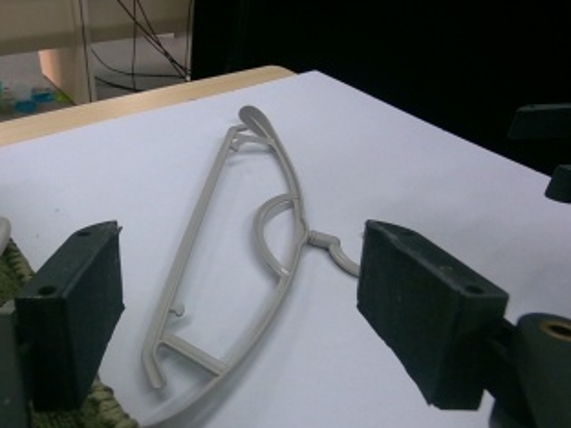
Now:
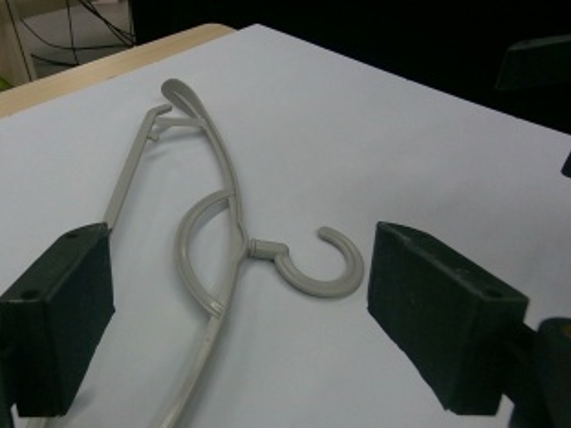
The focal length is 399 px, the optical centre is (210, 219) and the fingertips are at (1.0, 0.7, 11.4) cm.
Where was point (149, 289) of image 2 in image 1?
[231, 256]
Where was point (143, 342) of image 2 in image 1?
[229, 290]
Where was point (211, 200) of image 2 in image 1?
[278, 200]
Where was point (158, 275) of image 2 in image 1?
[237, 247]
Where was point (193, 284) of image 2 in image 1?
[267, 254]
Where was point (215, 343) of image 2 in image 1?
[284, 295]
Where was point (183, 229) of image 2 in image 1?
[258, 217]
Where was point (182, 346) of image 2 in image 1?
[258, 296]
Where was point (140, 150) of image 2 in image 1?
[224, 157]
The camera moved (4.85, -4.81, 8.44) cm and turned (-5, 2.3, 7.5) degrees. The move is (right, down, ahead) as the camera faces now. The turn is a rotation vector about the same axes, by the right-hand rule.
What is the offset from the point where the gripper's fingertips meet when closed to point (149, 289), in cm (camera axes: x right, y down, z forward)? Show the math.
Same point in image 1: (231, 256)
Lens distortion: small
With the camera's turn undone = (231, 256) rotated by (5, -2.3, -7.5) degrees = (217, 219)
Parallax in y = 219 - 289 = -70 px
Pixels from centre = 219 - 219 = 0 px
Depth = (focal length * move down - pixels from centre * move ahead) / parallax = (399 * (-4.81) - 0 * 8.44) / (-70) = (-1919.19 - 0) / (-70) = -1919.19 / (-70) = 27.4 cm
Right of the camera = (x - centre x) * depth / focal length = (149 - 210) * 27.4 / 399 = -4.2 cm
Down from the camera = (y - centre y) * depth / focal length = (289 - 219) * 27.4 / 399 = 4.8 cm
Offset = (right, down, depth) - fingertips = (-4.2, 4.8, 27.4) - (1.0, 0.7, 11.4) = (-5.2, 4.1, 16.0) cm
Between the fingers? no
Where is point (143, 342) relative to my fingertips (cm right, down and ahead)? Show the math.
Same point in image 1: (229, 290)
Lens distortion: small
With the camera's turn undone = (229, 290) rotated by (5, -2.3, -7.5) degrees = (220, 253)
Parallax in y = 253 - 342 = -89 px
Pixels from centre = 253 - 219 = 34 px
Depth = (focal length * move down - pixels from centre * move ahead) / parallax = (399 * (-4.81) - 34 * 8.44) / (-89) = (-1919.19 - 286.96) / (-89) = -2206.15 / (-89) = 24.8 cm
Right of the camera = (x - centre x) * depth / focal length = (143 - 210) * 24.8 / 399 = -4.2 cm
Down from the camera = (y - centre y) * depth / focal length = (342 - 219) * 24.8 / 399 = 7.6 cm
Offset = (right, down, depth) - fingertips = (-4.2, 7.6, 24.8) - (1.0, 0.7, 11.4) = (-5.2, 6.9, 13.4) cm
Between the fingers? no
